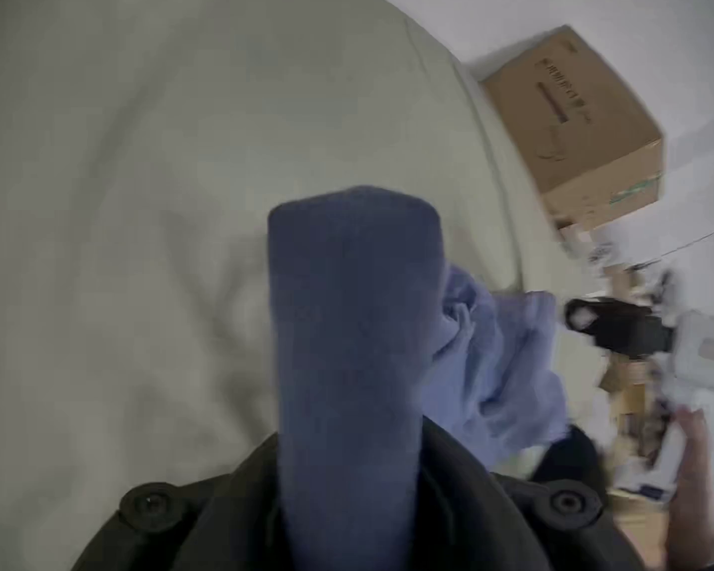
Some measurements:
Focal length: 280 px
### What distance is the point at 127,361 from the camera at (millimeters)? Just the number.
96

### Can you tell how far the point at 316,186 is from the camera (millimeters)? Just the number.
189

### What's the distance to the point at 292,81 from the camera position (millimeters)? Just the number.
203

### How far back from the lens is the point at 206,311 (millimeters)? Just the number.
125

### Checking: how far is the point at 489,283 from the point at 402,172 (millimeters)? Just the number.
161

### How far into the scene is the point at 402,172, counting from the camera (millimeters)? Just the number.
262

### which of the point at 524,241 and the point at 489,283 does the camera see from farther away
point at 524,241

